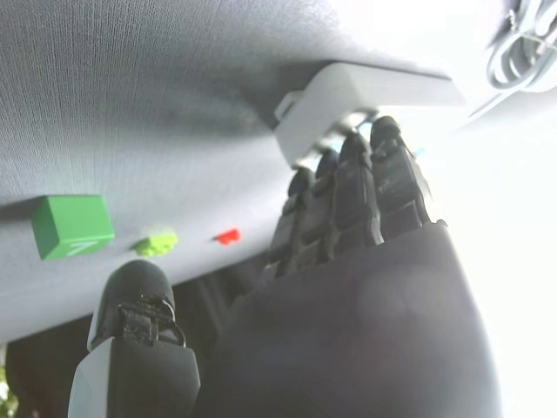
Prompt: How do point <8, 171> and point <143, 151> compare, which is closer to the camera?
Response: point <8, 171>

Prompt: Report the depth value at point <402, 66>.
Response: ~20.1 centimetres

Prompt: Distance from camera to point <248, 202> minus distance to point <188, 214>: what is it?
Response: ~5.4 centimetres

